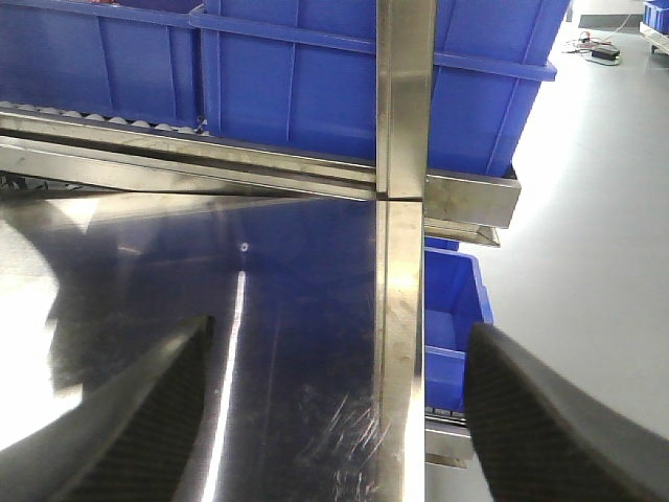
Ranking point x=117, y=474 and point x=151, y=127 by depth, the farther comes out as point x=151, y=127.
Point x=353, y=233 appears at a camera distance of 60.6 cm.
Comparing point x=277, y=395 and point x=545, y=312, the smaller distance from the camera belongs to point x=277, y=395.
